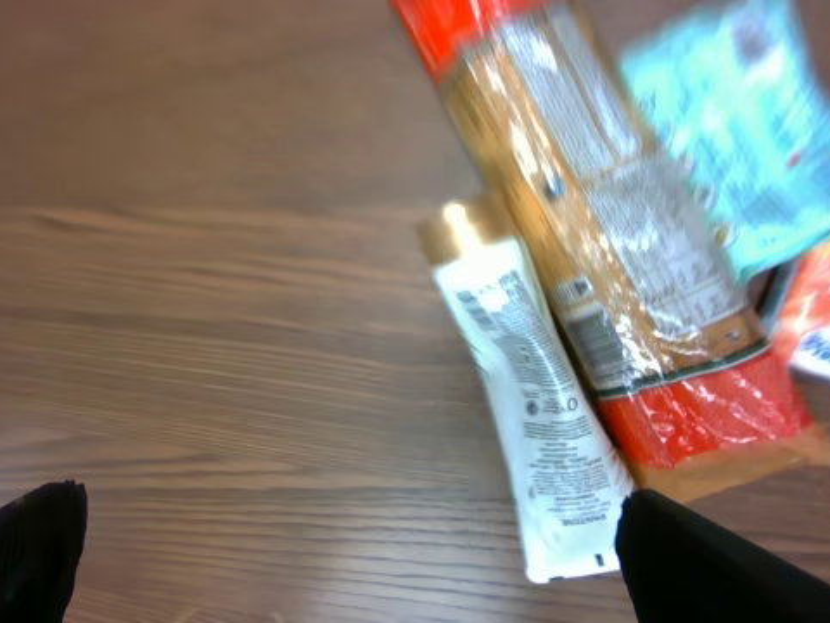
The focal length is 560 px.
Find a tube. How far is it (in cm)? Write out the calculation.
Position in the image: (568, 473)
Endpoints: (475, 200), (593, 573)
Size in the image = √((593 - 475)² + (573 - 200)²) = 391 px
Physical size ≈ 20.5 cm
Distance = focal length · physical size / size in the image = 560 · 20.5 / 391 = 29.4 cm
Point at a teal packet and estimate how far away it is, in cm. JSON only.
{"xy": [794, 187], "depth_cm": 25.2}
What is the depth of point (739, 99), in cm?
26.2
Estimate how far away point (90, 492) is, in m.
0.416
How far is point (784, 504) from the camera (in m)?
0.288
